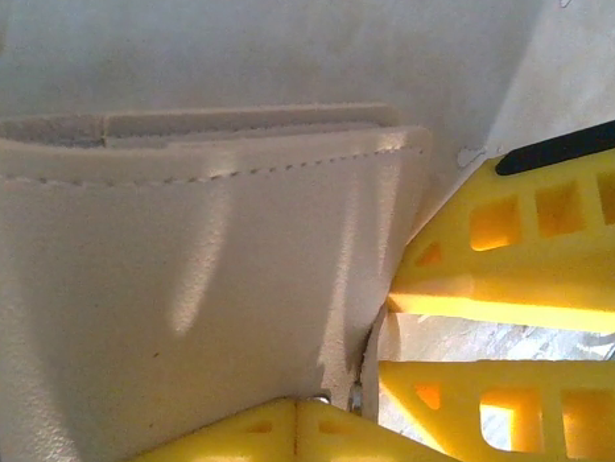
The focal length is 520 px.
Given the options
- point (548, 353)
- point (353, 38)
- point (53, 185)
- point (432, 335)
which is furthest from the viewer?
point (548, 353)

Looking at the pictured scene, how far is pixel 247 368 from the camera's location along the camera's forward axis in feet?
0.260

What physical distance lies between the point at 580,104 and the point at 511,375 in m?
0.109

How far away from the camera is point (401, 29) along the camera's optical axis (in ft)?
0.333

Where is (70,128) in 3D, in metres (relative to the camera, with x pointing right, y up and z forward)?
(-0.030, 0.013, 0.065)

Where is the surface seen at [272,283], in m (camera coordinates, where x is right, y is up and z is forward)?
(-0.005, -0.008, 0.076)

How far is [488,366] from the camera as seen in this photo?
9.3 centimetres

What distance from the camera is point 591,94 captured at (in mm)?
167

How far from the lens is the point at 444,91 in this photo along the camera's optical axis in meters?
0.116

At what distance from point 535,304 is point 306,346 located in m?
0.053

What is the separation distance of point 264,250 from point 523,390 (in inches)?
2.05

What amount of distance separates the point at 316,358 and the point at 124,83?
5.4 cm

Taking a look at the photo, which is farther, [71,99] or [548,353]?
[548,353]

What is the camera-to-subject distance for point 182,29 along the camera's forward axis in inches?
2.87

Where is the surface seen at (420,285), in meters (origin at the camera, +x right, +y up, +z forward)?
(0.023, -0.011, 0.109)

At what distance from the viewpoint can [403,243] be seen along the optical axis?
10.7 cm

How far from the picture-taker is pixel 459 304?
111 millimetres

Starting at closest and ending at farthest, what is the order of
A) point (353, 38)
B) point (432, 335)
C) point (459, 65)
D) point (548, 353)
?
point (353, 38), point (459, 65), point (432, 335), point (548, 353)

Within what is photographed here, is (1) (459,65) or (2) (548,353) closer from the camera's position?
(1) (459,65)

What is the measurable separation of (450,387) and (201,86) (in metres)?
0.068

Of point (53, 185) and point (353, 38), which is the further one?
point (353, 38)

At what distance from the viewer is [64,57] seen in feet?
0.210
